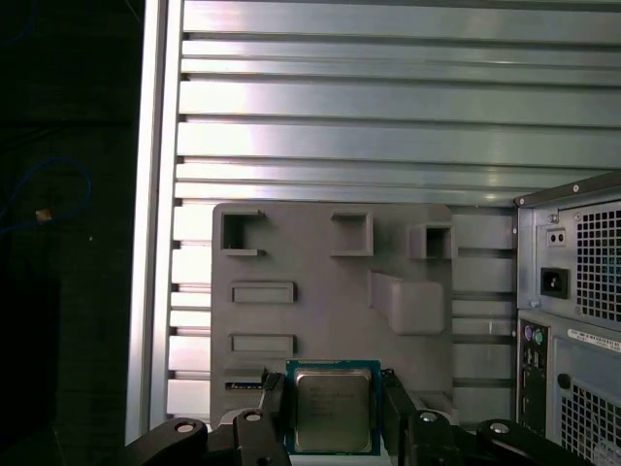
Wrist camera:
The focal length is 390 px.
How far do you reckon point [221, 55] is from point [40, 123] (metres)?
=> 1.116 metres
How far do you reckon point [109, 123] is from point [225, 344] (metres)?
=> 1.152 metres
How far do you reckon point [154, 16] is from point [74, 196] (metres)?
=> 1.053 metres
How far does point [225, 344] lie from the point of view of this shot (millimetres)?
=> 342 millimetres
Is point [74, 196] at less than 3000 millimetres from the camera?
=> yes
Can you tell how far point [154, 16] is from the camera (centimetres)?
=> 36.5 centimetres
